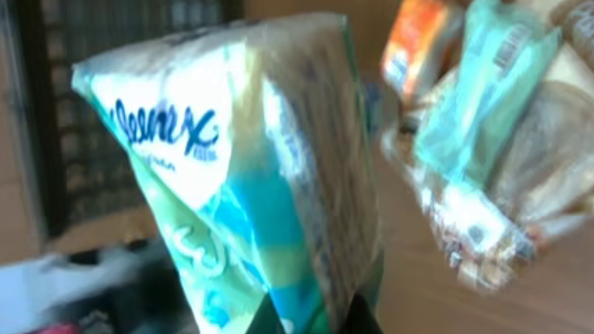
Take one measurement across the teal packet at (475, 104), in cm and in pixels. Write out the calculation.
Real span ≈ 12.3 cm
Opposite edges: (440, 174), (523, 9)
Span in the image = √((523 − 440)² + (174 − 9)²) = 185 px
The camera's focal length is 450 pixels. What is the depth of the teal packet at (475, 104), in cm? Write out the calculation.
Distance = focal length × real span / span in the image = 450 × 12.3 / 185 = 29.9 cm
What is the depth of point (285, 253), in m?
0.071
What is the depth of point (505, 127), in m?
0.281
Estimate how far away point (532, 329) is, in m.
0.330
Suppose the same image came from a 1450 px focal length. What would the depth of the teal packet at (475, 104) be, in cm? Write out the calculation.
Distance = focal length × real span / span in the image = 1450 × 12.3 / 185 = 96.4 cm
